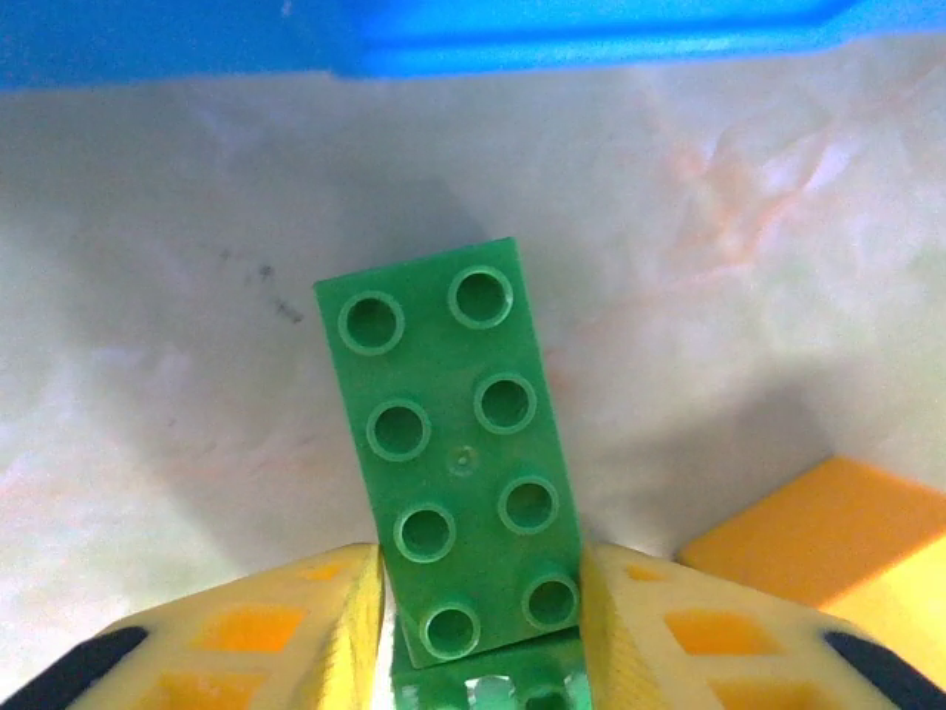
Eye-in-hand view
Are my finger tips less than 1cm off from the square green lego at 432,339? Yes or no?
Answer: no
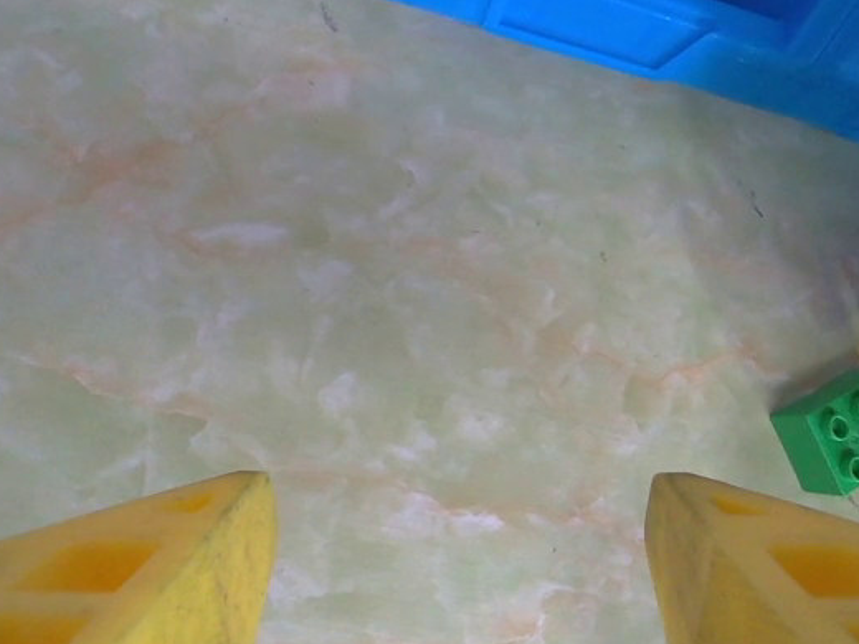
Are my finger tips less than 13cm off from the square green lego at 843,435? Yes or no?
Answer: no
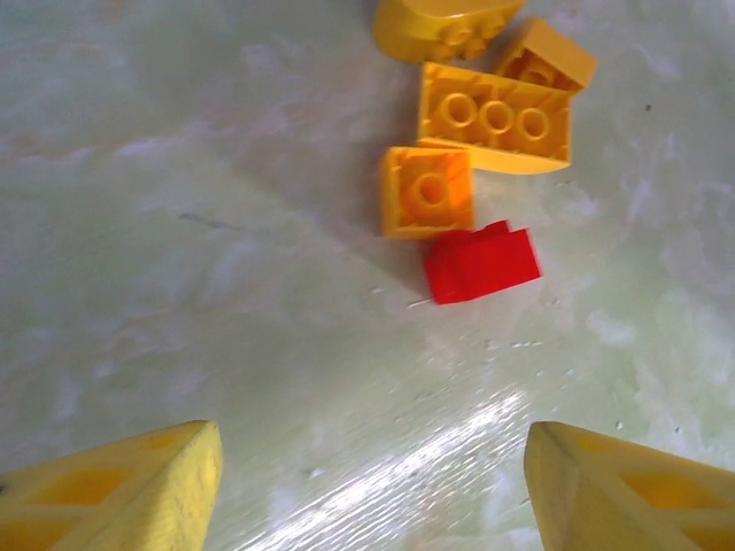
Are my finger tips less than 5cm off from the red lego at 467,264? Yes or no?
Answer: no
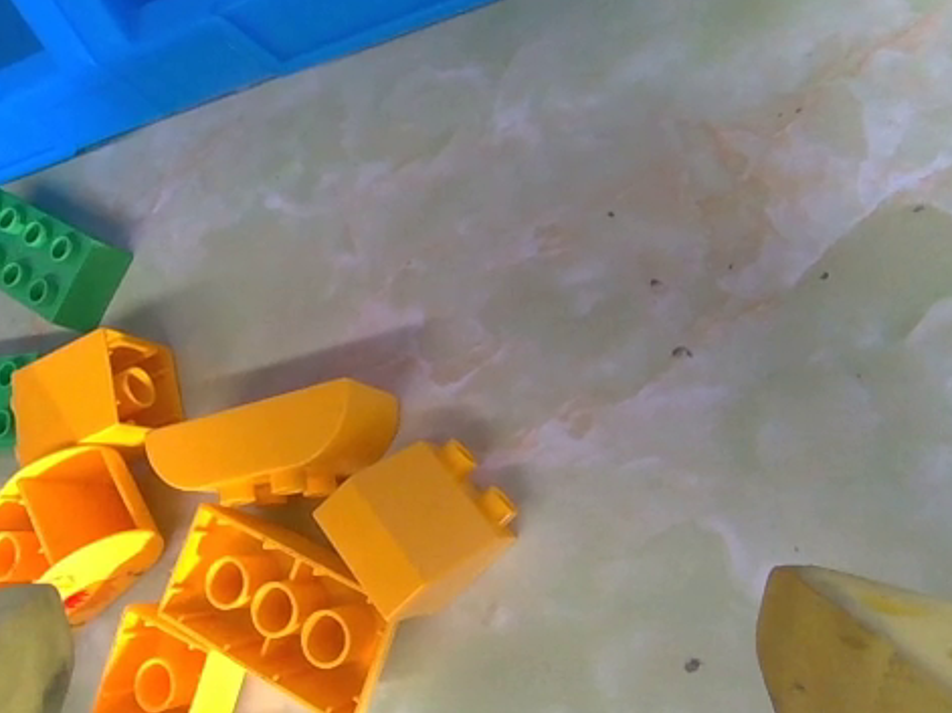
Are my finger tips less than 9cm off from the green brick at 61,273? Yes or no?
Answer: no
